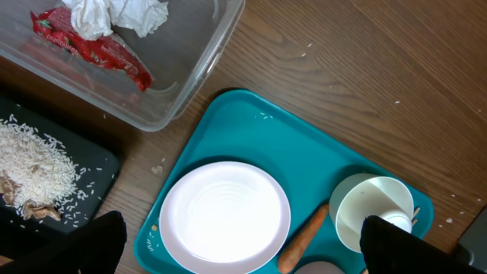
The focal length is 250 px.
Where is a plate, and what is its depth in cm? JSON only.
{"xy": [225, 216], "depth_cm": 36.7}
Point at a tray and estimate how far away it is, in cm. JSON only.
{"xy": [249, 132], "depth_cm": 34.8}
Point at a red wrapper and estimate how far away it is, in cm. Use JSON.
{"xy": [103, 52], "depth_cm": 27.0}
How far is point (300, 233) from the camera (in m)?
0.382
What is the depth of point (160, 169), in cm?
34.7
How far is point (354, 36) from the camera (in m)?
0.339
